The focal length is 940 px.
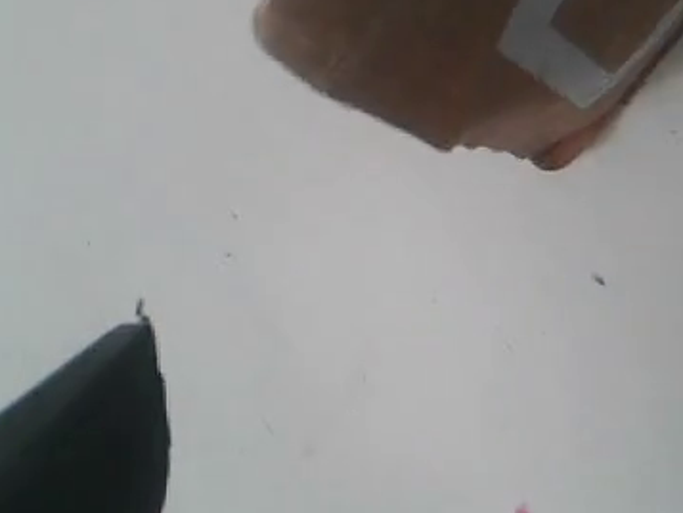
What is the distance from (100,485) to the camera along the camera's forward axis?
105mm

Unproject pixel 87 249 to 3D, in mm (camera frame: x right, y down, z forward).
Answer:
(-104, -4, 406)

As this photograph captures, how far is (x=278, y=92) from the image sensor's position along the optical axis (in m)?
0.37

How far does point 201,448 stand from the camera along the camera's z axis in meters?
0.39

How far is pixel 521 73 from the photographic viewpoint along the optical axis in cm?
22.9

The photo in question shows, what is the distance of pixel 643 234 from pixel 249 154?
0.510ft

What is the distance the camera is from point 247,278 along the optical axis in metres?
0.38

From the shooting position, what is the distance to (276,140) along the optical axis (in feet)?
1.22

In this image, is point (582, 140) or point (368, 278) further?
point (368, 278)

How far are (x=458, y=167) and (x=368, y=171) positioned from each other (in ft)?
0.12

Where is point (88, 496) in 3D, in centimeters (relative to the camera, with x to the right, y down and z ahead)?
(-2.5, 2.4, 10.3)

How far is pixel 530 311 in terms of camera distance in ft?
1.09

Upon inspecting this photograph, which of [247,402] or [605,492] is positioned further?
[247,402]

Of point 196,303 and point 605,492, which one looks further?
point 196,303

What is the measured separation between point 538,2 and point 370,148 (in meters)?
0.14

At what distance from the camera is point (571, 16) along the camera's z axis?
0.743 feet

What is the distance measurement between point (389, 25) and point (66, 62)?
10.23 inches

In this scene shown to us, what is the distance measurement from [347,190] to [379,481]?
0.350 ft

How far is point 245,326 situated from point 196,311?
0.075 feet

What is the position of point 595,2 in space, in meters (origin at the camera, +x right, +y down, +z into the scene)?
(0.064, -0.064, 0.228)

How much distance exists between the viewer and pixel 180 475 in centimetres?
38.9
